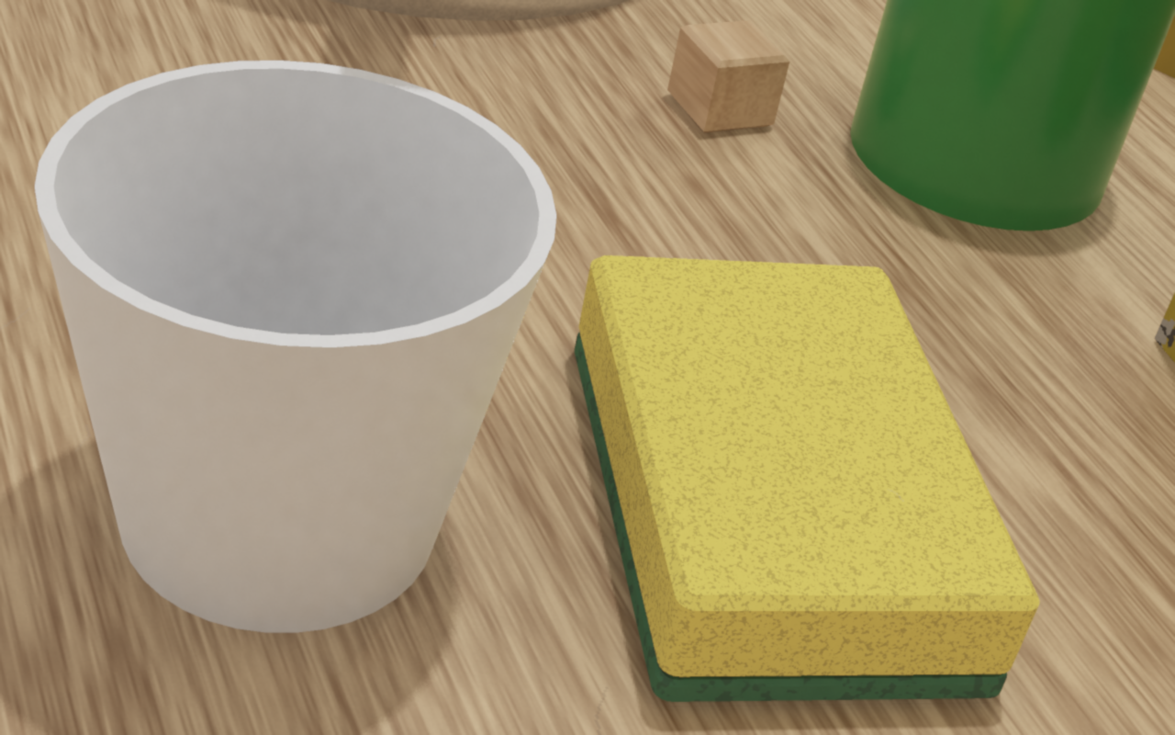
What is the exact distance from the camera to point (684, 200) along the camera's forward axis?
474 millimetres

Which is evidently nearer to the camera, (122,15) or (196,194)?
(196,194)

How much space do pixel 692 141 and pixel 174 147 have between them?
19.5cm

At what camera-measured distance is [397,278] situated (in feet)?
1.173

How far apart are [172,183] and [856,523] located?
0.476ft

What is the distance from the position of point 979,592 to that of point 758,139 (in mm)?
205

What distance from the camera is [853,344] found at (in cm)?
38.7

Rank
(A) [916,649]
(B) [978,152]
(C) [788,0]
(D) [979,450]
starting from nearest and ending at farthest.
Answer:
(A) [916,649] < (D) [979,450] < (B) [978,152] < (C) [788,0]

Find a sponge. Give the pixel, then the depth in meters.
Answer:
(792, 488), 0.346 meters

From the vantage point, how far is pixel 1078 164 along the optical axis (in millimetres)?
480

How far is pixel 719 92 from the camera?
0.495m

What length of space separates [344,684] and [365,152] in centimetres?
10.2

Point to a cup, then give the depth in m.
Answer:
(293, 243), 0.358 m

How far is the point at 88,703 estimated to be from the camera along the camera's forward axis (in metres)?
0.314

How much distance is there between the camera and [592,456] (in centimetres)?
38.7

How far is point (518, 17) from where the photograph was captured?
53.9cm

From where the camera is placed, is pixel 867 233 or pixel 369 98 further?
pixel 867 233

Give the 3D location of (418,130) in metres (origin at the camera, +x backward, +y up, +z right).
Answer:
(-0.344, 0.045, -0.032)

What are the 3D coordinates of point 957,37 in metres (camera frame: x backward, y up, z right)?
(-0.463, 0.085, 0.096)
